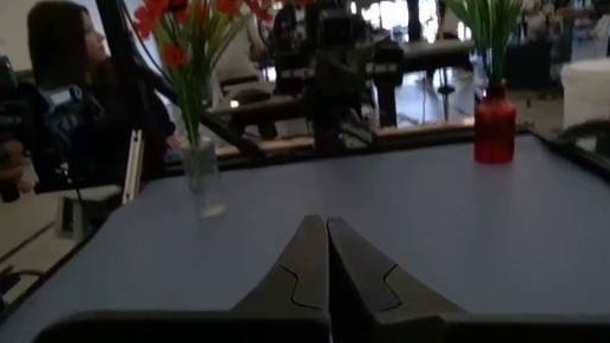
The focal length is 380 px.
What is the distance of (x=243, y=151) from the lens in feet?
2.492

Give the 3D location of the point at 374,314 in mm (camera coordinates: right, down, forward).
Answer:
(11, 22, 60)

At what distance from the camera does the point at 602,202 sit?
1.538 ft

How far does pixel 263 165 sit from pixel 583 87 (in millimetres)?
2610

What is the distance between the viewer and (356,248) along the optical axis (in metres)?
0.085

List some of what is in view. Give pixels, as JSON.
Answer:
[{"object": "clear vase", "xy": [202, 177]}]

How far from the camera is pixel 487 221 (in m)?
0.460

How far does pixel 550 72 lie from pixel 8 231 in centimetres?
540.7

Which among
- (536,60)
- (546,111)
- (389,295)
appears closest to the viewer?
(389,295)

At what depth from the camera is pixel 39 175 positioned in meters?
0.799

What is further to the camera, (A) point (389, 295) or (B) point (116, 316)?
(A) point (389, 295)

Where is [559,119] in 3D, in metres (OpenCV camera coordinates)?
(2.201, -0.450, 3.373)

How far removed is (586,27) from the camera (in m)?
4.108

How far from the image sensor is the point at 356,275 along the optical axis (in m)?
0.072

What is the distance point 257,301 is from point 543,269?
391mm

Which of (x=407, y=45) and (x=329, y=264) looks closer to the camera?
(x=329, y=264)

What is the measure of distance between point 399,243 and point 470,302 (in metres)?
0.112

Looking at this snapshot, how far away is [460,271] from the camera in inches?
14.98
